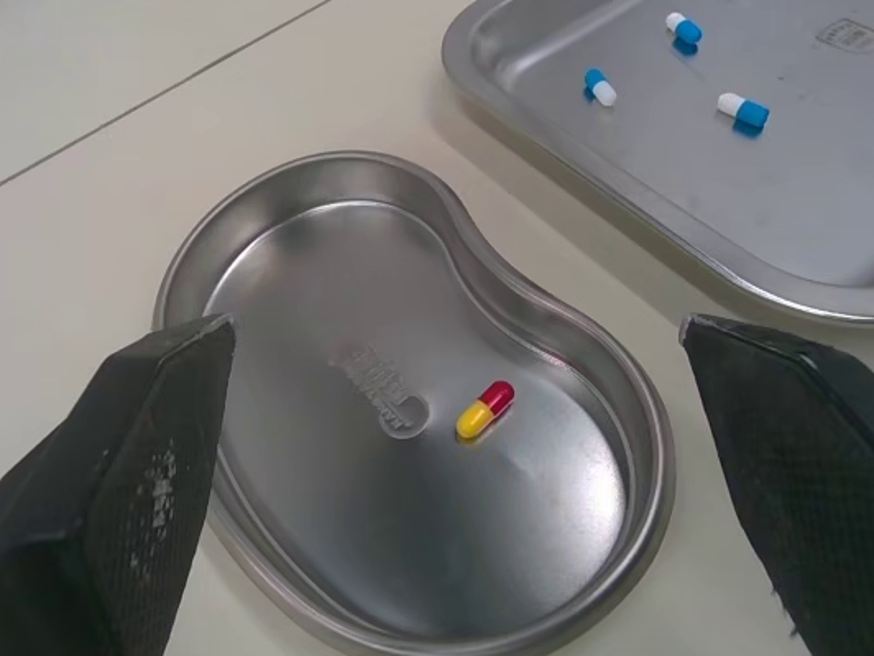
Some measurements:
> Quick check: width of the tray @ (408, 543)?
4.2 in
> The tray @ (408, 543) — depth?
6.9 in
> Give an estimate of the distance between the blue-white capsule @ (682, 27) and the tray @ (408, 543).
9.5 in
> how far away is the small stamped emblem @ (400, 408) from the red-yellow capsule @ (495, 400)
1.2 in
